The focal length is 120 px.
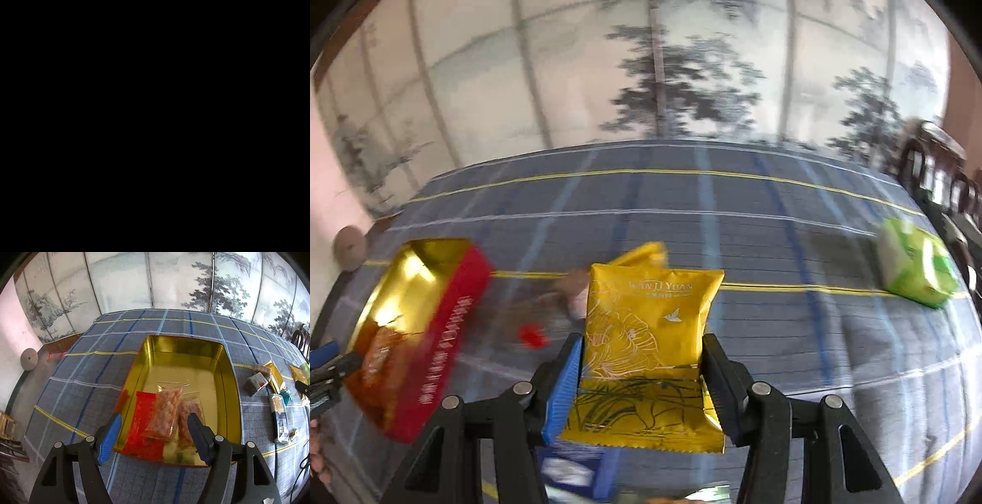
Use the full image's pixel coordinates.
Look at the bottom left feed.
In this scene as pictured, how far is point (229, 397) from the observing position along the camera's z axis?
6.92 inches

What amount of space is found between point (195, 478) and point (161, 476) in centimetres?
5.0

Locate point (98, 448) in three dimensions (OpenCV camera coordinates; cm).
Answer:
(-3.7, 4.3, 6.4)

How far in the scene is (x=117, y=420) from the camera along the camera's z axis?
0.101 m

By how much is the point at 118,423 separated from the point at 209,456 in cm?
8.1

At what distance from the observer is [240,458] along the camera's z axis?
56 mm

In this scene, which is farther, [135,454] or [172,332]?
[172,332]

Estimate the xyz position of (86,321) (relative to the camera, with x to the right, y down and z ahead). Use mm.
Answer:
(-725, -660, 992)

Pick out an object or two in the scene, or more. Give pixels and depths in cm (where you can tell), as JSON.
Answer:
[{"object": "gold tin", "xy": [193, 361], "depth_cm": 25.9}, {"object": "gold wrapper", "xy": [275, 376]}, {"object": "checked tablecloth", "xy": [81, 376], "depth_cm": 26.4}, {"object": "dark packet", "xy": [279, 419]}, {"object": "red packet", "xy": [143, 426]}]

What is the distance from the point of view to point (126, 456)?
156 millimetres

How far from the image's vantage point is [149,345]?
0.261 m

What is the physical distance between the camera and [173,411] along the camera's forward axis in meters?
0.156

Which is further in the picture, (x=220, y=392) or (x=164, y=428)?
(x=220, y=392)

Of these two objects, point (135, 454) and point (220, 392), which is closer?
point (135, 454)

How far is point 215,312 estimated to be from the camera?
0.772 meters

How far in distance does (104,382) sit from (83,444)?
7.77 inches

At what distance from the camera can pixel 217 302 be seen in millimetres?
687

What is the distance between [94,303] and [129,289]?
360 mm
